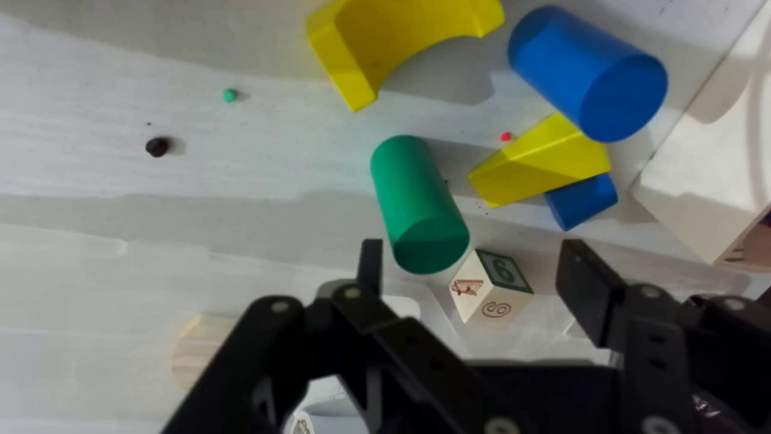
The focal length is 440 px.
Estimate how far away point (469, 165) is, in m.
0.213
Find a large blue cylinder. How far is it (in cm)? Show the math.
Pixel: (586, 73)
Edges: (563, 113), (605, 32)
Size in pixels = sqrt((605 - 563)^2 + (113 - 32)^2) = 91 px
Actual size: about 2.9 cm
Distance = focal length * actual size / size in pixels = 440 * 2.9 / 91 = 14.0 cm
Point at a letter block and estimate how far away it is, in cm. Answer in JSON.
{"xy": [491, 290], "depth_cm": 22.6}
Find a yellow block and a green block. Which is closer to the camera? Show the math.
Yellow block: pixel (540, 160), depth: about 20.2 cm
Green block: pixel (421, 205), depth: about 15.6 cm
Compare the depths: 15.6 < 20.2
Answer: green block
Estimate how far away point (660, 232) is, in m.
0.270
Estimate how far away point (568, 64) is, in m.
0.144
